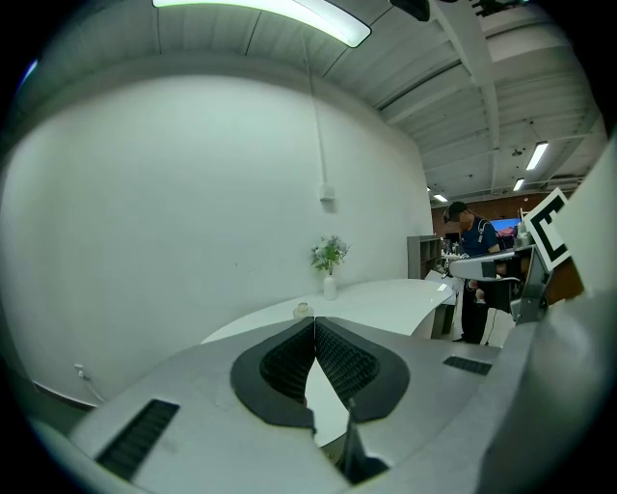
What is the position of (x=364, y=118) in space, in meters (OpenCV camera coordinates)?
(0.534, -1.265, 1.108)

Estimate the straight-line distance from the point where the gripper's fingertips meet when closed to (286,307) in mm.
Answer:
574

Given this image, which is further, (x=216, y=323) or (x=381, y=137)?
(x=381, y=137)

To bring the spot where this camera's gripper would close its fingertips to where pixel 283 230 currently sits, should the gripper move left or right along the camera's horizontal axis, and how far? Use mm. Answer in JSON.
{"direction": "left", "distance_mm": 141}

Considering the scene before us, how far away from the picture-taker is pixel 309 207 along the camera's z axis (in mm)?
792

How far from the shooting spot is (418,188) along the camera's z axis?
1575mm

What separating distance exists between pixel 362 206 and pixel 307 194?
17.39 inches

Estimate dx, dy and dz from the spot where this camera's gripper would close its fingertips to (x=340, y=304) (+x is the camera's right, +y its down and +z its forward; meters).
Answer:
(0.128, 0.207, 0.511)

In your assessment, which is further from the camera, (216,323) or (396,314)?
(216,323)

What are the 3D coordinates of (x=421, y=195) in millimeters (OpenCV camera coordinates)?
(1481, -683, 1607)

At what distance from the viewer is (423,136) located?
65.22 inches

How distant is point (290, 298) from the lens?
2.377 ft

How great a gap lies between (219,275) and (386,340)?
26.52 inches

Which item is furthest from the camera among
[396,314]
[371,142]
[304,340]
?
[371,142]

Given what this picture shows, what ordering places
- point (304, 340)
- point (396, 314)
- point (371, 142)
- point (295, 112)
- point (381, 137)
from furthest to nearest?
1. point (381, 137)
2. point (371, 142)
3. point (295, 112)
4. point (396, 314)
5. point (304, 340)

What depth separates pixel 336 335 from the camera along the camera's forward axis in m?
0.079

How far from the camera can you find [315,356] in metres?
0.097

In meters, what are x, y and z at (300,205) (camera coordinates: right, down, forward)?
(-0.055, -0.218, 0.764)

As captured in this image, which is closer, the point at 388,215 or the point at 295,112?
the point at 295,112

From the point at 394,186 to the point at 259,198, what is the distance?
1.261 metres

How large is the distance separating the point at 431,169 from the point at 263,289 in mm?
4166

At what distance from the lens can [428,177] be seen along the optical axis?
3015mm

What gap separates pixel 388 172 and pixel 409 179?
489 mm

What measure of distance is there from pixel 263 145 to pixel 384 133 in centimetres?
139.0

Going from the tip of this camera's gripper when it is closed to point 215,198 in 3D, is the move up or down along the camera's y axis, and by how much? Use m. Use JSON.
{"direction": "up", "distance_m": 0.269}

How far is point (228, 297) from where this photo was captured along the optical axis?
0.584 metres

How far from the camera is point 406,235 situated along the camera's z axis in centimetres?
130.9
